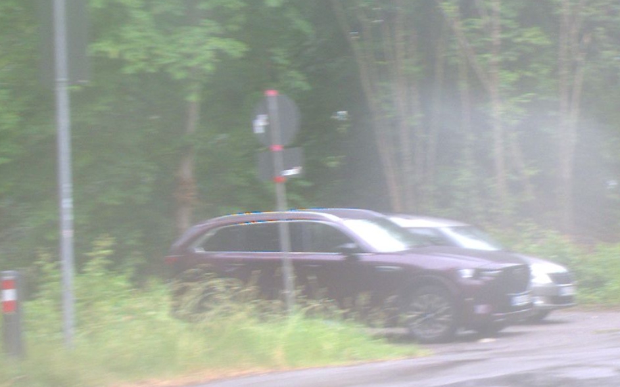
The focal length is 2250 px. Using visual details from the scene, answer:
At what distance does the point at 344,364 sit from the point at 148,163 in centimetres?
2161

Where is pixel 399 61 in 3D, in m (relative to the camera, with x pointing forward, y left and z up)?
(52.66, -2.08, 3.06)

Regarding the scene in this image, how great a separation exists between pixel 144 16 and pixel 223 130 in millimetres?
7232

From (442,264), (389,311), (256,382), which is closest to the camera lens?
(256,382)

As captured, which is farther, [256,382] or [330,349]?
[330,349]

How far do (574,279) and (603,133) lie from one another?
22663 mm

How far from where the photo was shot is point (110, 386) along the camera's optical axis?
1815 centimetres

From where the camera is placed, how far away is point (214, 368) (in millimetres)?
19871

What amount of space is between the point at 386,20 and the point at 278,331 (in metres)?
30.9

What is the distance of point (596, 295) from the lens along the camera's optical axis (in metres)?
37.0

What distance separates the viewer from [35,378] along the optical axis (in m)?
17.2

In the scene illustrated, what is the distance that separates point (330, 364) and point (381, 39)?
29192 mm

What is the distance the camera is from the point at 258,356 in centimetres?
2072

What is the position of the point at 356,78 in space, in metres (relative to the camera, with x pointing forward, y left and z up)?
(58.55, -1.21, 2.97)

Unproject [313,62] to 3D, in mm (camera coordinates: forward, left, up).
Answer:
(53882, -101, 3098)

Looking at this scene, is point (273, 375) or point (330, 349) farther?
point (330, 349)

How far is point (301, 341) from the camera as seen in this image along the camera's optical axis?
2164cm

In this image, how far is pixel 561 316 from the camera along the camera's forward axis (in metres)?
32.2

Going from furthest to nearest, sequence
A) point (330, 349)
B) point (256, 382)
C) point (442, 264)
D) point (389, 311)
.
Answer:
point (442, 264) → point (389, 311) → point (330, 349) → point (256, 382)

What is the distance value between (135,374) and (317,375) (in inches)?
73.6

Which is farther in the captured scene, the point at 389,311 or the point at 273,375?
the point at 389,311

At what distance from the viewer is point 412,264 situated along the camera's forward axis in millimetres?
28605

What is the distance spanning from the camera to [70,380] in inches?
694
